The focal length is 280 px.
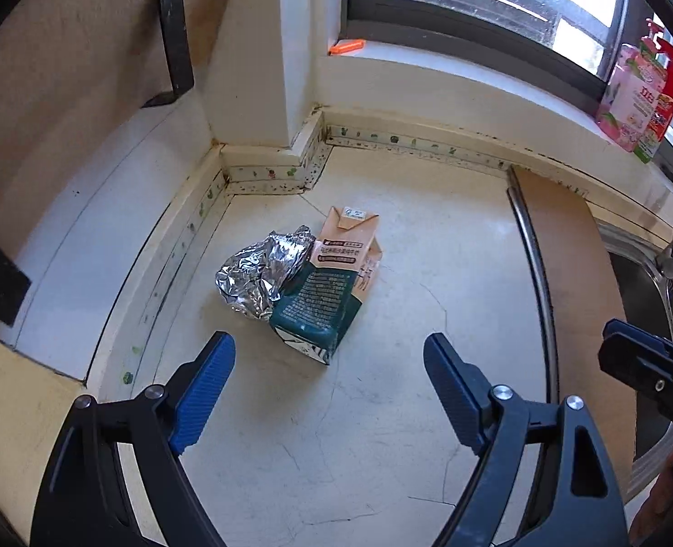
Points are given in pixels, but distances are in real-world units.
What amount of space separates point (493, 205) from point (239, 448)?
1.140 ft

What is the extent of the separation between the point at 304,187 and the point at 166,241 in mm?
153

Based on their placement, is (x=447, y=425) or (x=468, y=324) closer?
(x=447, y=425)

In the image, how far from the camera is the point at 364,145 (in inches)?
13.25

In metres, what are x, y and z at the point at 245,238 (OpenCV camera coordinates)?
(-0.084, -0.032, 0.251)

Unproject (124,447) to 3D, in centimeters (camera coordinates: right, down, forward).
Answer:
(-16.4, 14.0, 14.1)

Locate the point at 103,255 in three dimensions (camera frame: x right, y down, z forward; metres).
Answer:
(-0.153, -0.009, 0.138)

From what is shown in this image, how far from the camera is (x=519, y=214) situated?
282mm

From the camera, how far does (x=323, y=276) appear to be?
177 millimetres

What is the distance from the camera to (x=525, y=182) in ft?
1.00

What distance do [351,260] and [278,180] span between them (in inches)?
5.96

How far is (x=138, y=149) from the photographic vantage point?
0.15 m

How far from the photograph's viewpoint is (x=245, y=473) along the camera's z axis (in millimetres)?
147

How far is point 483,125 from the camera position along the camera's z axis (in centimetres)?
29.8

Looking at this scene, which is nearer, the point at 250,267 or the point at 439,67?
the point at 250,267

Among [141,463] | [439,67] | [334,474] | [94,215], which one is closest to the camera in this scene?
[141,463]

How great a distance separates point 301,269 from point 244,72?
19.0cm

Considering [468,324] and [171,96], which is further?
[468,324]

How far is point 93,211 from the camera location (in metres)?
0.12

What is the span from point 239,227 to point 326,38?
230mm

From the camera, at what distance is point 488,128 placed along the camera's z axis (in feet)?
0.98

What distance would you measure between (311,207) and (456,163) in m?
0.21

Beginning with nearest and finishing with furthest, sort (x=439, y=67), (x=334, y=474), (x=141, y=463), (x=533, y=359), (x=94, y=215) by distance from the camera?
(x=141, y=463), (x=94, y=215), (x=334, y=474), (x=533, y=359), (x=439, y=67)
